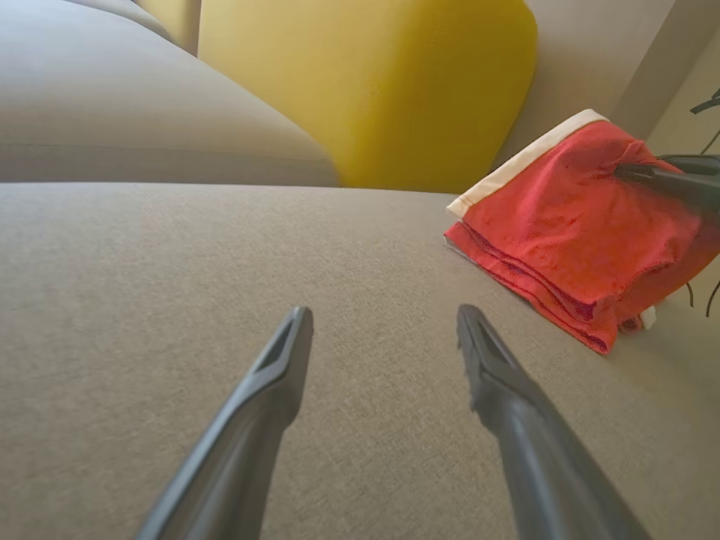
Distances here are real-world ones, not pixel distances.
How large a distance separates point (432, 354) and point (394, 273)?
0.250 ft

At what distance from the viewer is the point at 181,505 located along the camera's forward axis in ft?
0.183

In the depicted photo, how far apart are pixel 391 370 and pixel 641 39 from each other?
0.739 metres

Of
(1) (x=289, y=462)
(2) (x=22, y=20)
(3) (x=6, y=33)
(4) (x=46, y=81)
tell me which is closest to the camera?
(1) (x=289, y=462)

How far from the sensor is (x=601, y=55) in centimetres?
62.2

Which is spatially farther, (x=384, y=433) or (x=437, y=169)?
(x=437, y=169)

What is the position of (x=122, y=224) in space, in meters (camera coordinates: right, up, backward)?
(-0.136, 0.026, -0.217)

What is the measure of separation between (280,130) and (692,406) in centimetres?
63.2

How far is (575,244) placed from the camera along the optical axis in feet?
0.932

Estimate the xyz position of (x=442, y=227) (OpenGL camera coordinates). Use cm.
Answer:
(8.4, 4.3, -37.0)

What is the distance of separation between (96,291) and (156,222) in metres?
0.075

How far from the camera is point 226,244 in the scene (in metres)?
0.224

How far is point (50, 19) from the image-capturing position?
2.469ft

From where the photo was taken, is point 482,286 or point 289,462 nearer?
point 289,462

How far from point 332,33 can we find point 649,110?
0.647 m

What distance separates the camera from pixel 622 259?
275 millimetres

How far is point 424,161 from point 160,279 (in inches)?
23.05

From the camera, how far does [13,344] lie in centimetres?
13.0

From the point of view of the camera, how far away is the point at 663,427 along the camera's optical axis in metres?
0.215

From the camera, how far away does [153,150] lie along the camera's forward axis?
454 mm

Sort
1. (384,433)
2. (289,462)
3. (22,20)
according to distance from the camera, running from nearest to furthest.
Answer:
(289,462) → (384,433) → (22,20)

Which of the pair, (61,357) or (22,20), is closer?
(61,357)

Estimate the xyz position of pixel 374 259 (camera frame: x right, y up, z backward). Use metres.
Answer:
(0.011, 0.008, -0.264)
